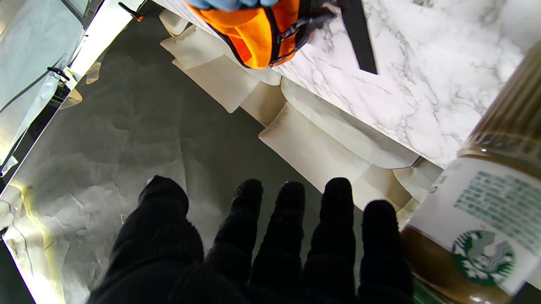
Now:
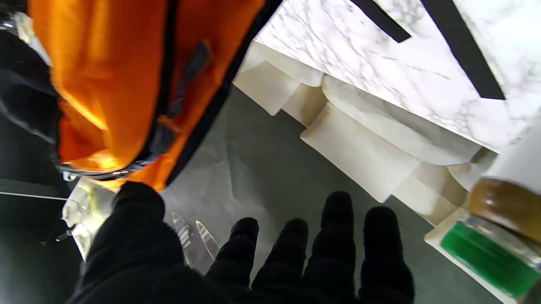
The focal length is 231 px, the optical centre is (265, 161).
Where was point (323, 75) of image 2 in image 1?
[282, 75]
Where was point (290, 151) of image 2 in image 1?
[247, 150]
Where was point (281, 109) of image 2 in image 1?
[240, 107]
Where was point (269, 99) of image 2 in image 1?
[227, 95]
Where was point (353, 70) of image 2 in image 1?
[305, 74]
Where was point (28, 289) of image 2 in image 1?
out of view
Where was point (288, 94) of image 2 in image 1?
[247, 91]
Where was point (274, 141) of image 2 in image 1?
[231, 139]
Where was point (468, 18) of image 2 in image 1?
[401, 37]
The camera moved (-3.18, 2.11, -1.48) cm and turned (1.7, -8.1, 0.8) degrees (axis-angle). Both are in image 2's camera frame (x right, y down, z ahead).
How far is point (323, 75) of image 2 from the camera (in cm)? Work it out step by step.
Match in image 1: (282, 75)
Lens distortion: small
Without the rotation = (282, 75) rotated by (-1.7, 8.1, -0.8) degrees = (314, 81)
Shift in x = 314 - 323 = -9 px, too small to triangulate
Depth ≈ 73.3 cm
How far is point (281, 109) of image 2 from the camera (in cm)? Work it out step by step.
Match in image 1: (240, 107)
Lens distortion: small
Without the rotation = (240, 107) rotated by (-1.7, 8.1, -0.8) degrees = (272, 115)
Shift in x = 272 - 281 = -9 px, too small to triangulate
Depth ≈ 78.5 cm
